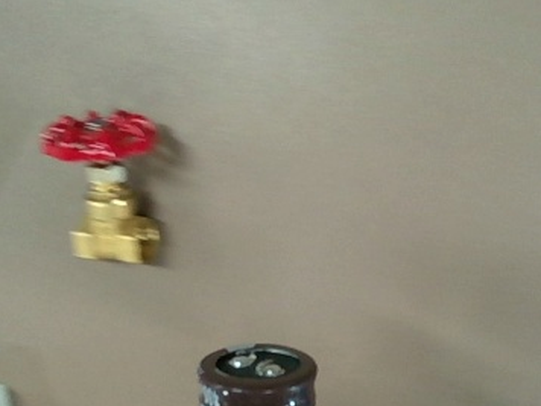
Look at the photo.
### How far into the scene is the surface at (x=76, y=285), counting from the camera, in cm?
33 cm

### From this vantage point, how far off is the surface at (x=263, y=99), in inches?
12 in

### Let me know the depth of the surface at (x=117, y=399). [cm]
33 cm

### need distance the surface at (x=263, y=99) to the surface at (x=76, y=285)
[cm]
14 cm

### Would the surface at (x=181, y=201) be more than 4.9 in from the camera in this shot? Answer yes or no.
Yes

